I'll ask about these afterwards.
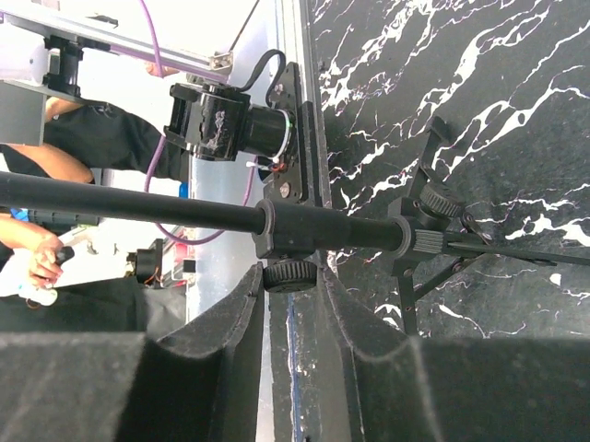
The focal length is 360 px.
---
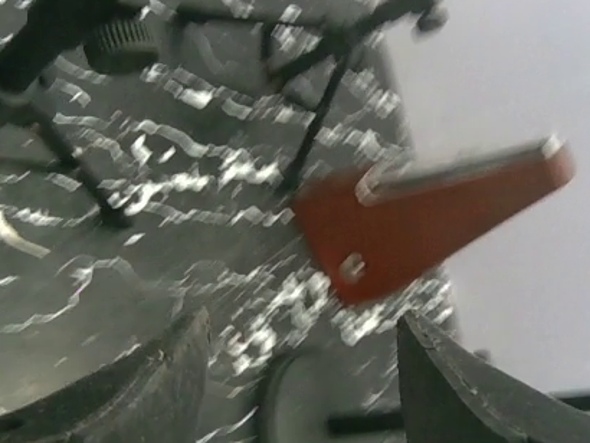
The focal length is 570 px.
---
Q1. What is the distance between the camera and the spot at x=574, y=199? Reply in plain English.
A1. About 22.6 inches.

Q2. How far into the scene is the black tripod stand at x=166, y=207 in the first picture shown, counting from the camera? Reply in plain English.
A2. Roughly 4.7 inches from the viewpoint.

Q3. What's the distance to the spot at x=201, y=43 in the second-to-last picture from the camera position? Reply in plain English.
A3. It's 28.7 inches away.

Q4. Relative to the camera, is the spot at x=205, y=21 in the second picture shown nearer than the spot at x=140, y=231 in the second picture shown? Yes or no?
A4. no

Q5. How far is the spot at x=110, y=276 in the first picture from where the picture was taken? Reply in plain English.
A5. It's about 41.7 inches away.

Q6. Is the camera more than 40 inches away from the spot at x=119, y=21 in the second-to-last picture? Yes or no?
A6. no

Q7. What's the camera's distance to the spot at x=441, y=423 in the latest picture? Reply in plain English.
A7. The camera is 4.0 inches from the spot at x=441, y=423 in the latest picture.

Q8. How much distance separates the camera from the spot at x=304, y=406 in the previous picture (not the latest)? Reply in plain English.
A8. Maybe 15.8 inches.

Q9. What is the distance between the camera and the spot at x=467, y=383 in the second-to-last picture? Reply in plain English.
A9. 1.2 inches.

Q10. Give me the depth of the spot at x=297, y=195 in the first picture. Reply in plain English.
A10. I'd say 17.3 inches.

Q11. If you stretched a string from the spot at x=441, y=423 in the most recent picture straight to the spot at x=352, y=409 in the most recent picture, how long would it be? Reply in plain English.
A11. That's roughly 13.4 inches.

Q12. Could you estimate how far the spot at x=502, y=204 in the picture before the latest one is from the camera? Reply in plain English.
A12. The spot at x=502, y=204 in the picture before the latest one sits about 8.9 inches away.

